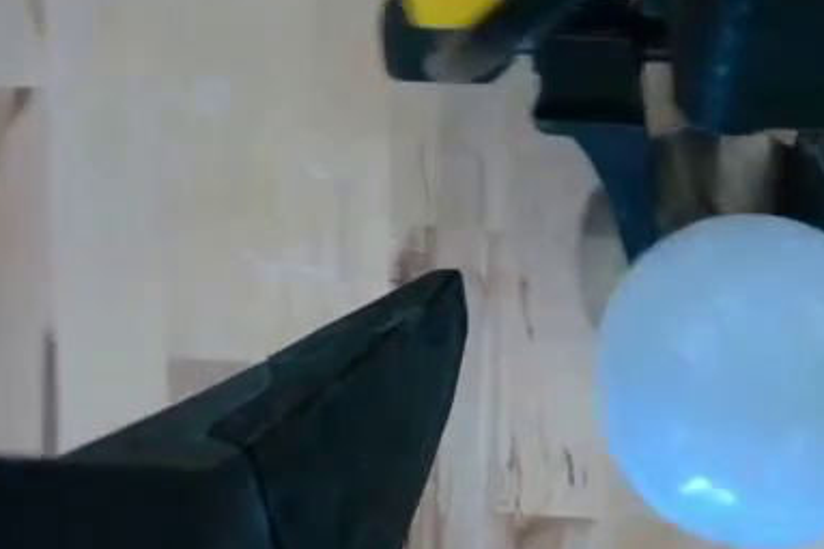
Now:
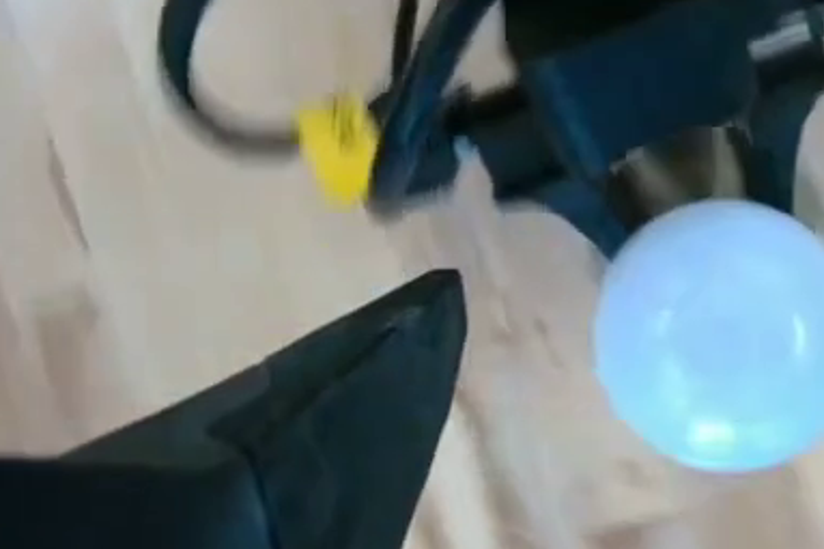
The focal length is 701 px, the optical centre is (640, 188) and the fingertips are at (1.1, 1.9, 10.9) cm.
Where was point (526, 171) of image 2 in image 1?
[587, 97]
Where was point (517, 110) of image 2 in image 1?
[612, 29]
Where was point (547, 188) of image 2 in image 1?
[604, 127]
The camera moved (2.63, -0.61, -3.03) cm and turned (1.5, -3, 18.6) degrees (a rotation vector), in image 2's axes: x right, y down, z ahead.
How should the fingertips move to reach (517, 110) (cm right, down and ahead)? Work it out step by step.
In image 1: (612, 29)
Lens distortion: small
Without the rotation = (612, 29) rotated by (-1.5, 3, -18.6) degrees = (602, 59)
Disparity in x = 602 − 517 = 85 px
Pixels from centre = 602 − 640 = -38 px
Depth = (focal length × move right − pixels from centre × move ahead) ÷ disparity = (701 × 2.63 − (-38) × (-3.03)) ÷ 85 = (1843.63 − 115.14) ÷ 85 = 1728.49 ÷ 85 = 20.3 cm
Right of the camera = (x − centre x) × depth ÷ focal length = (517 − 640) × 20.3 ÷ 701 = -3.6 cm
Down from the camera = (y − centre y) × depth ÷ focal length = (110 − 188) × 20.3 ÷ 701 = -2.3 cm
From the fingertips = (right, down, depth) − fingertips = (-3.6, -2.3, 20.3) − (1.1, 1.9, 10.9) = (-4.7, -4.2, 9.4) cm
Between the fingers? no
